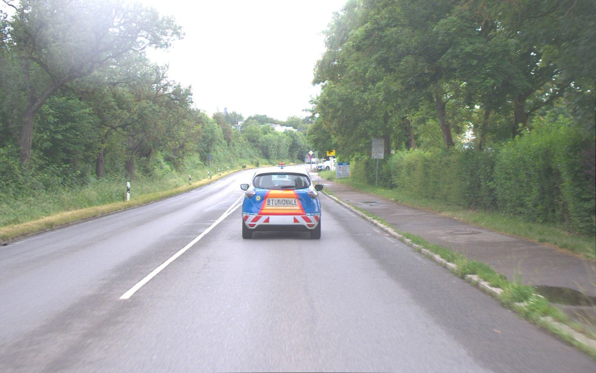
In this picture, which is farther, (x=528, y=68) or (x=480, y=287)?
(x=528, y=68)

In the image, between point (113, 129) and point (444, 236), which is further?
point (113, 129)

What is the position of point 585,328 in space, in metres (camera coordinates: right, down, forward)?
(2.64, 1.31, 9.69)

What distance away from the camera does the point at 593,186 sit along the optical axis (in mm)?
21315

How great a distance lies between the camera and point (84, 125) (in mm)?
49638

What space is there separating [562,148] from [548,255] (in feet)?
26.6

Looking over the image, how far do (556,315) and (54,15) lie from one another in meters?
33.0

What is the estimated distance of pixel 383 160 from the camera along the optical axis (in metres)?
70.5

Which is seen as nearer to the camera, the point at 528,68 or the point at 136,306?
the point at 136,306

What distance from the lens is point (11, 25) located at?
4594 centimetres

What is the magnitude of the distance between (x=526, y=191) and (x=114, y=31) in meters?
19.8

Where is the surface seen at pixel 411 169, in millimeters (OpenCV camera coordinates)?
(5941, -676, 54596)

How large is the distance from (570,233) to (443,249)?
4220 millimetres

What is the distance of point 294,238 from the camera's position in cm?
2262

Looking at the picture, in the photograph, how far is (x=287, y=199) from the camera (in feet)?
71.6

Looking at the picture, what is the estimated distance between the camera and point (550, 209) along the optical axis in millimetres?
25648

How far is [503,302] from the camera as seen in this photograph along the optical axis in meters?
12.1

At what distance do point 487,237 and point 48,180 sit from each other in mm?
24623

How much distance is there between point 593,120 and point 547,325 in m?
11.3

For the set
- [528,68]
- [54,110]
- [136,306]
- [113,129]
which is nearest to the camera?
[136,306]

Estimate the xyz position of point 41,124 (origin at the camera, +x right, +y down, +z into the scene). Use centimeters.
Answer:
(-1022, -233, 4270)

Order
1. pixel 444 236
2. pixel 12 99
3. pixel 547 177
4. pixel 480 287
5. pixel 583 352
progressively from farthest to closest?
pixel 12 99 > pixel 547 177 > pixel 444 236 > pixel 480 287 > pixel 583 352

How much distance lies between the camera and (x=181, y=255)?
18268mm
